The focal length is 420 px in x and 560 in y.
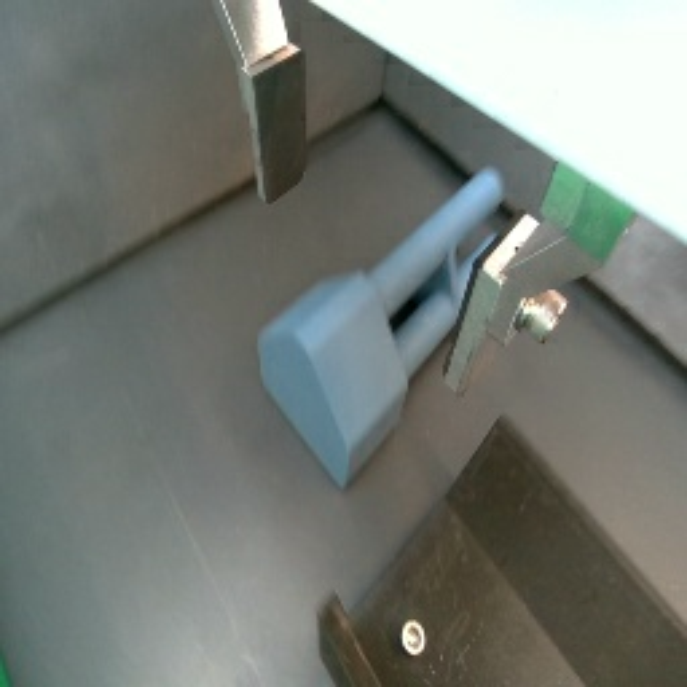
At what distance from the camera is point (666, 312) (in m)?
0.238

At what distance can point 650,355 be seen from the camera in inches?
9.72

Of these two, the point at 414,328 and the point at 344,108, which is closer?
the point at 414,328

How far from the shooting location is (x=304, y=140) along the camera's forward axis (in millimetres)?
168

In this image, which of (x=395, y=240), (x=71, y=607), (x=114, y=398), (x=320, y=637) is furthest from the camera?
(x=395, y=240)

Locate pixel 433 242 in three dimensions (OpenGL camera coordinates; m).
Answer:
(0.050, 0.040, -0.214)

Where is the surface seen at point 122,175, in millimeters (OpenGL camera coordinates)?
(-131, 79, -256)

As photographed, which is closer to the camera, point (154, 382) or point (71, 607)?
point (71, 607)

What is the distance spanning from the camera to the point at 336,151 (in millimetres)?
320

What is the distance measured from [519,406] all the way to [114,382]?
222 mm

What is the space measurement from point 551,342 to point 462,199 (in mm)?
85

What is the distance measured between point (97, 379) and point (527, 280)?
220mm

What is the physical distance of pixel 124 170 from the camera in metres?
0.256

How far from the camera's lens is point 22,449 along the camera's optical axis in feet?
0.691

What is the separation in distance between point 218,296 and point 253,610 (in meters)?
0.137

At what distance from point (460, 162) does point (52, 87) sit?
10.27 inches

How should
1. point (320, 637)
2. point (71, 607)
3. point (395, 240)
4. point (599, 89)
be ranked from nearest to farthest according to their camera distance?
1. point (599, 89)
2. point (320, 637)
3. point (71, 607)
4. point (395, 240)

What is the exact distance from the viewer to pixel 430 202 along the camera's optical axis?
29.9 centimetres

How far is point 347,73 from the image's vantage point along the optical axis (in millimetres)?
323

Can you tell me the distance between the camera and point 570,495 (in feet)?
0.560

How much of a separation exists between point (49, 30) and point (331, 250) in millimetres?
183

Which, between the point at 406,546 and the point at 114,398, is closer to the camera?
the point at 406,546

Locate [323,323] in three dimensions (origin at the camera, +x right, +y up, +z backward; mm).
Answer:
(-5, 7, -175)
